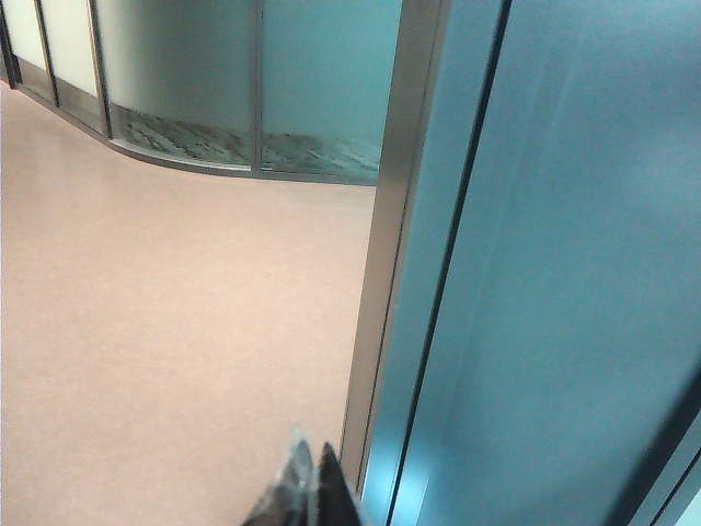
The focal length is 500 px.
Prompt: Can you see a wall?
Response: Yes

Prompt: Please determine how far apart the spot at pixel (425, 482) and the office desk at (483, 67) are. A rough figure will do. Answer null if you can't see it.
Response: null

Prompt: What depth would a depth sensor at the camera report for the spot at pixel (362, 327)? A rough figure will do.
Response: 14 inches or so.

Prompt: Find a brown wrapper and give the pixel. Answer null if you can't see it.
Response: null

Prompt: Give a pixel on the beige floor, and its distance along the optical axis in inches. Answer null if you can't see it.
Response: (164, 307), 52 inches

